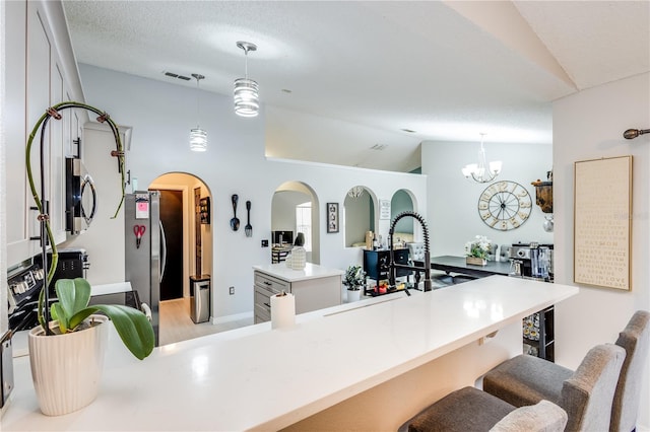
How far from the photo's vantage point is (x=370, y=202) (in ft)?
34.0

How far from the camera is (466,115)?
14.2 ft

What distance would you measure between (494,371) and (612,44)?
1.98 meters

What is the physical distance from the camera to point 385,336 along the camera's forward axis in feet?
3.59

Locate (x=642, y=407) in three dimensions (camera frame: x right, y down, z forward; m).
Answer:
(2.06, 1.24, 2.14)

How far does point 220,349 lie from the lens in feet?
3.27

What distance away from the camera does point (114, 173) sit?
282 centimetres

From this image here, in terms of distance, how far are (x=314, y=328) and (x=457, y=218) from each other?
675 cm

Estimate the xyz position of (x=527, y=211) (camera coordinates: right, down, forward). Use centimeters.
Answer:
(394, -9, 640)

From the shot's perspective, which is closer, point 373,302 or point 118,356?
point 118,356

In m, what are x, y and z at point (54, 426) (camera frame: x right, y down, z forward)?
(-0.52, 0.41, 0.63)

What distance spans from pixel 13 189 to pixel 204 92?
4.20 metres

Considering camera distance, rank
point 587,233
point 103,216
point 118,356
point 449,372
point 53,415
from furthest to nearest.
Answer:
point 103,216 → point 587,233 → point 449,372 → point 118,356 → point 53,415

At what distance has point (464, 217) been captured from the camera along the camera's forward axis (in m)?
7.17

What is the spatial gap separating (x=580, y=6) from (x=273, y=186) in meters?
4.25

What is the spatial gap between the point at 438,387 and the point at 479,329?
548 mm

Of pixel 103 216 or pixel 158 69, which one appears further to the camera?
pixel 158 69

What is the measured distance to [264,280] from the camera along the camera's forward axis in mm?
3461

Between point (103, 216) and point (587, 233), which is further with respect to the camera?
point (103, 216)

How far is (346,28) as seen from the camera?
8.27 feet

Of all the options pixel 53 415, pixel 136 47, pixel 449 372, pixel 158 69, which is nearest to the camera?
pixel 53 415

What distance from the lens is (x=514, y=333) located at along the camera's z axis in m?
2.01

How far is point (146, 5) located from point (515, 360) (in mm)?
3487
